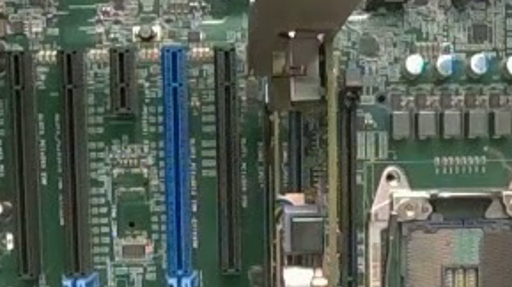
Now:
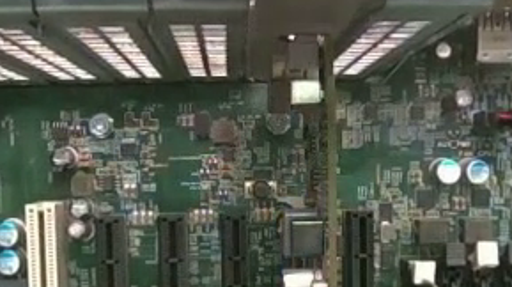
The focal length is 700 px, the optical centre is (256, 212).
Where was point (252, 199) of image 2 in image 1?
[139, 41]
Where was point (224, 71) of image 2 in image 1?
out of view
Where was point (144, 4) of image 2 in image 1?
out of view
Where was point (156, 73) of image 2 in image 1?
out of view
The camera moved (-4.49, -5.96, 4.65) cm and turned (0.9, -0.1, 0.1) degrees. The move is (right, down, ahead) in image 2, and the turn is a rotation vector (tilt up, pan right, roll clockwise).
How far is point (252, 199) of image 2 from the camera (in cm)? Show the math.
Same point in image 1: (139, 41)
Lens distortion: small
With the camera's turn undone = (139, 41) rotated by (-0.9, 0.1, -0.1) degrees = (140, 53)
Parallax in y = 53 - 199 = -146 px
Pixels from centre = 53 - 212 = -159 px
Depth = (focal length * move down - pixels from centre * move ahead) / parallax = (700 * (-5.96) - (-159) * 4.65) / (-146) = (-4172 - (-739.35)) / (-146) = -3432.65 / (-146) = 23.5 cm
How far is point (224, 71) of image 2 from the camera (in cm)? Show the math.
Same point in image 1: out of view, so can't triangulate
Depth by eye ≈ 20.9 cm
